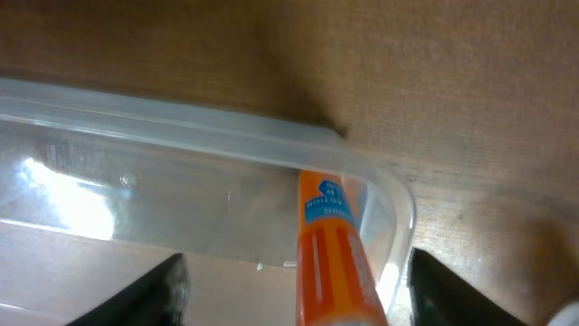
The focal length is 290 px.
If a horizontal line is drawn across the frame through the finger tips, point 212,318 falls below it.
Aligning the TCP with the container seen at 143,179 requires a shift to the left.
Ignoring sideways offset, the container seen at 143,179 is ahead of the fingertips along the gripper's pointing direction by 0.114 m.
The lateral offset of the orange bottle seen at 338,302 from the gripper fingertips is 0.015 m to the right.
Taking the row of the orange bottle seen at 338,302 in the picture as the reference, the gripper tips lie above it.
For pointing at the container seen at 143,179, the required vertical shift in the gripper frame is down.
